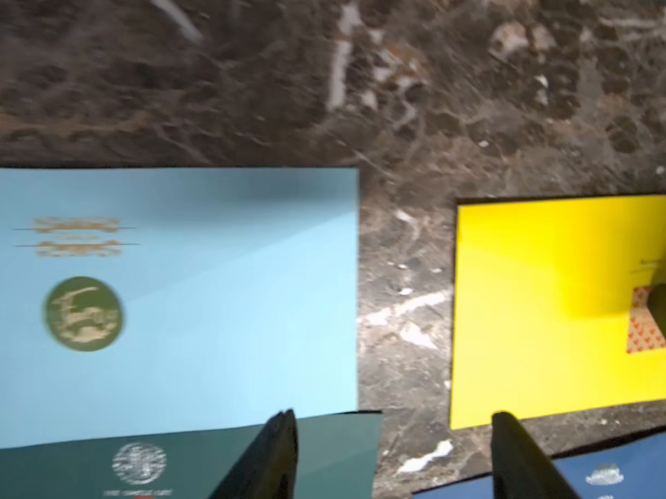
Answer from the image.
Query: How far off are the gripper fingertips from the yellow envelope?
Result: approximately 12.0 cm
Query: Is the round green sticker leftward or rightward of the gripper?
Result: left
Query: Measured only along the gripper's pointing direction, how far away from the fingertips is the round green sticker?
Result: approximately 5.8 cm
